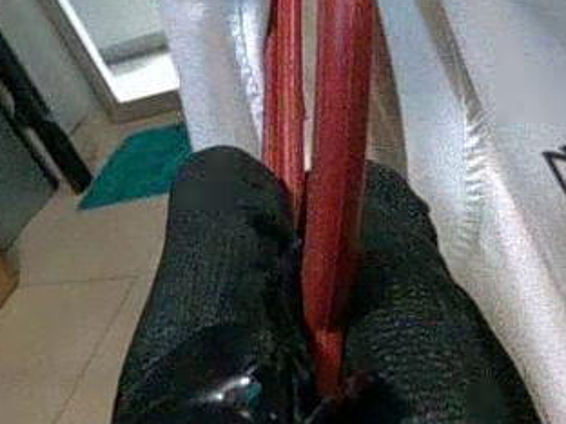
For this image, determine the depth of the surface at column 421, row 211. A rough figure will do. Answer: 8 cm
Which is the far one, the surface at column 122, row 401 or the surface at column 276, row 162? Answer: The surface at column 276, row 162
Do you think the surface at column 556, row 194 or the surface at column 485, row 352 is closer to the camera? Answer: The surface at column 485, row 352
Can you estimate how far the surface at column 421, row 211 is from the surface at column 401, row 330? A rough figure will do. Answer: 2 cm
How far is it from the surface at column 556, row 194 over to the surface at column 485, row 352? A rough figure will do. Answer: 9 cm
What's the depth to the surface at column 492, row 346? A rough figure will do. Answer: 7 cm
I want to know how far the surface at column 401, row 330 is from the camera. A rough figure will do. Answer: 6 cm
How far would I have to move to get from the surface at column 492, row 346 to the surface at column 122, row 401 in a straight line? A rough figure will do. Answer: 3 cm
